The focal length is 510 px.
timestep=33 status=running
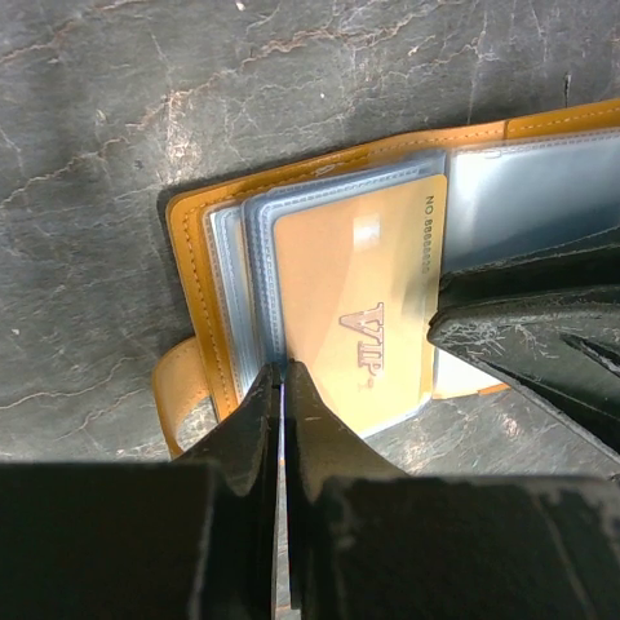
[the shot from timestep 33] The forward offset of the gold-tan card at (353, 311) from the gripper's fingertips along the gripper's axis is 1.5 cm.
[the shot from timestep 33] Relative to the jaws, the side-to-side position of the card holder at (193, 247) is 2.2 cm to the left.
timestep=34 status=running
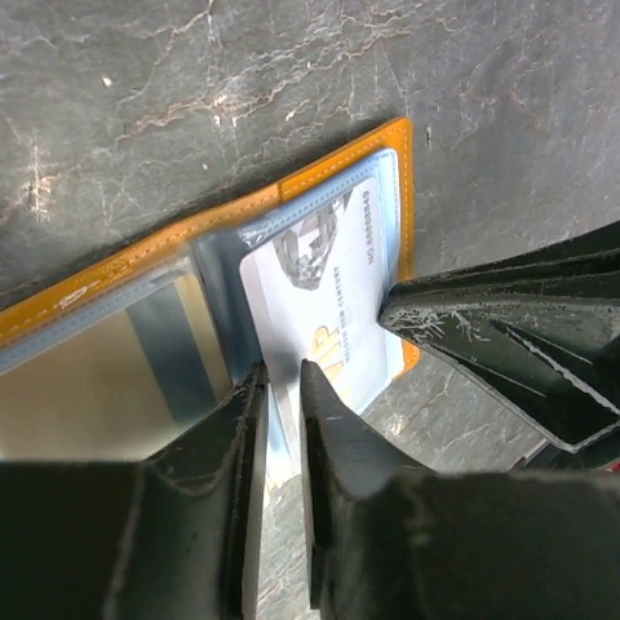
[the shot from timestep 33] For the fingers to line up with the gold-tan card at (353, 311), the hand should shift 2.1 cm to the right.
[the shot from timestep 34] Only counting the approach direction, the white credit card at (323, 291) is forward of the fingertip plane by 2.4 cm.
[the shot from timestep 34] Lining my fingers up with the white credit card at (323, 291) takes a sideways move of 1.3 cm to the right.
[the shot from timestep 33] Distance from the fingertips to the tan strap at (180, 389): 3.0 cm.
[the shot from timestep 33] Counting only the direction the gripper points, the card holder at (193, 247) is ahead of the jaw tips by 1.4 cm.
